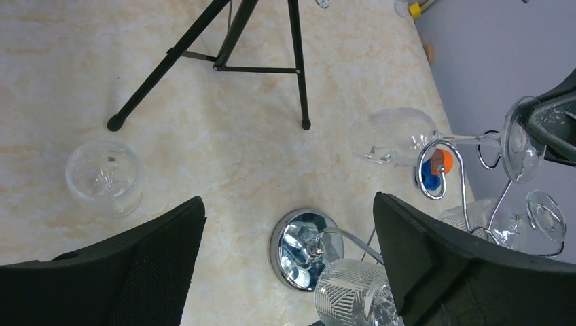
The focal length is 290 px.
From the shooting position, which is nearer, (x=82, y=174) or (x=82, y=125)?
(x=82, y=174)

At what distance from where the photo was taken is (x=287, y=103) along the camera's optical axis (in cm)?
59.6

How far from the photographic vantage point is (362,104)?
69.3cm

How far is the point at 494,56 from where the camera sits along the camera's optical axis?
0.781 meters

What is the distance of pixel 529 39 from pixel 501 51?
0.061 meters

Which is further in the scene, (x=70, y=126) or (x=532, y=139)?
(x=70, y=126)

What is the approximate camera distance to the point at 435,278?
0.088m

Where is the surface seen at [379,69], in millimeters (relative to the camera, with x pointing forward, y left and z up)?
(752, -222, 240)

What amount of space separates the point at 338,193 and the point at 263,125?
0.675 ft

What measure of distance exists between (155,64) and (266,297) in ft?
1.414

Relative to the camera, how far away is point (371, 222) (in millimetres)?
625

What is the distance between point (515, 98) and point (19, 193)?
102.7cm

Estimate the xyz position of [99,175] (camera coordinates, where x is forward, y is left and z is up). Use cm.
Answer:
(26.9, 17.9, -1.2)

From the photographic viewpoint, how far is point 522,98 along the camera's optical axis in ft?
0.765

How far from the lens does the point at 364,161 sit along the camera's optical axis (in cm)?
65.4

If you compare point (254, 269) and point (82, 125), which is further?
point (254, 269)

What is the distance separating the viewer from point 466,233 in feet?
0.313

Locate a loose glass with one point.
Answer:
(103, 178)
